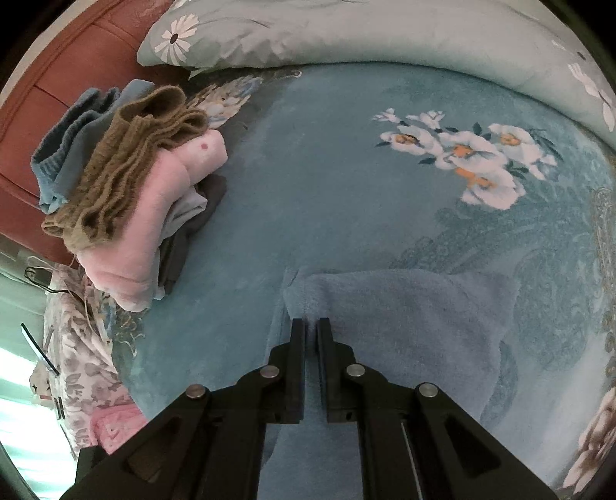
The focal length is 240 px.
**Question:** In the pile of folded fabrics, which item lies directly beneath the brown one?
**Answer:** A pink folded item lies directly beneath the brown one.

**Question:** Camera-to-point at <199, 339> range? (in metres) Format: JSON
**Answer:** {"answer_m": 0.237}

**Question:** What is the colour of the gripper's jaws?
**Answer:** The gripper's jaws are black.

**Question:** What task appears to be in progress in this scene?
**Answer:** Cloth items appear to be being folded and stacked.

